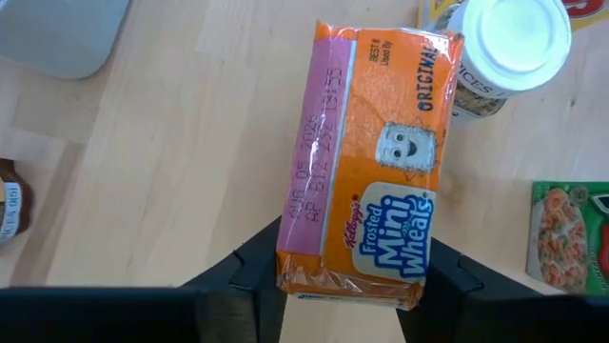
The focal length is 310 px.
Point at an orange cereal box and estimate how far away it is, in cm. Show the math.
Location: (354, 238)
Opposite edges: (345, 299), (388, 29)
Span in the image = sqrt((388 - 345)^2 + (299 - 29)^2) = 273 px
Real span: about 6.7 cm
Distance = focal length * real span / span in the image = 310 * 6.7 / 273 = 7.6 cm
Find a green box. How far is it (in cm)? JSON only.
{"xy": [567, 261], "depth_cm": 19.7}
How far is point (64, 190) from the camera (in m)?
0.20
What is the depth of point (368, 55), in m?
0.08
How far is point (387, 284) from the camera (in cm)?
7.1
